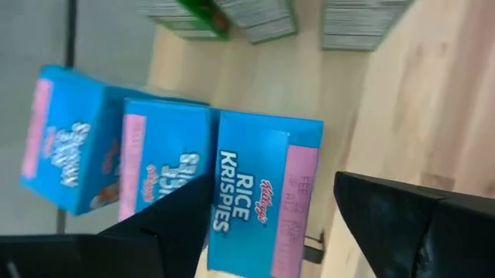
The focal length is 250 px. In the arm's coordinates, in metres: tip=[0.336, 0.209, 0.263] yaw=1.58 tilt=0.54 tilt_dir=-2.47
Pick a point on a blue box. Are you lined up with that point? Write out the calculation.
Blue box: pixel (266, 192)
Going straight down, the gripper lands at: (273, 184)
Gap right in the image ~ 0.000 m
Gap up in the image ~ -0.002 m
Image right, in the arm's axes = (cos(yaw), sin(yaw)) = (cos(1.58), sin(1.58)) = (-0.009, 1.000)
Image up, in the arm's axes = (-sin(yaw), cos(yaw)) = (-1.000, -0.009)
Move = gap right * image right + gap up * image up = 0.000 * (-0.009, 1.000) + (-0.002) * (-1.000, -0.009) = (0.002, 0.000) m
New position = tip + move = (0.336, 0.209) + (0.002, 0.000) = (0.338, 0.209) m
Length of the move = sqrt(0.002**2 + 0.000**2) = 0.002 m
Lined up (within 0.02 m)? 0.002 < 0.02, so yes
